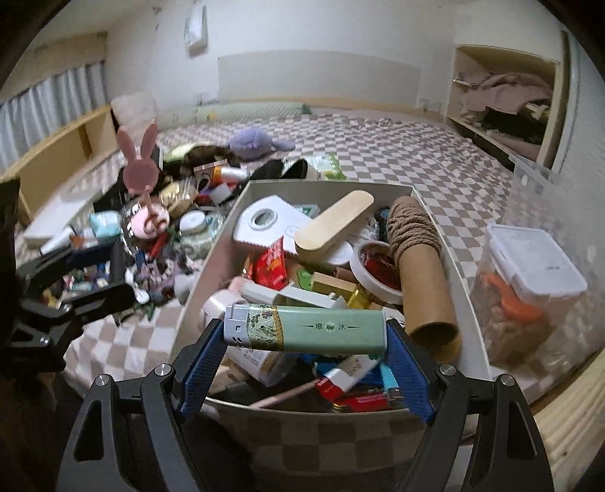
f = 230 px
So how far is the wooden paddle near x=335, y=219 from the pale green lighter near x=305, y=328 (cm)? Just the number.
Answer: 17.9
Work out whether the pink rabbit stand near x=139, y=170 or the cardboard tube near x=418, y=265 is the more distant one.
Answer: pink rabbit stand
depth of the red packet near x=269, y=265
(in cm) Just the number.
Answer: 24.1
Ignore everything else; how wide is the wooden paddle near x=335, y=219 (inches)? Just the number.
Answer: 1.7
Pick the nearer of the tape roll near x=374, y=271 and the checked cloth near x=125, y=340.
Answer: tape roll
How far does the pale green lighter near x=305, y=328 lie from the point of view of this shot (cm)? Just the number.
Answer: 10.1
